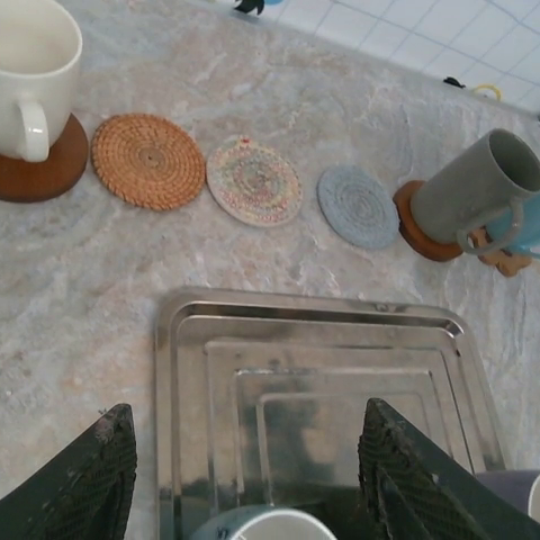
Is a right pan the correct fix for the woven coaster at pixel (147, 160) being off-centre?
No
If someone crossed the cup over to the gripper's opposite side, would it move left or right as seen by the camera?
Right
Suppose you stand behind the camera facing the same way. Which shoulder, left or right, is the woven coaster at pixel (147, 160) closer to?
Left
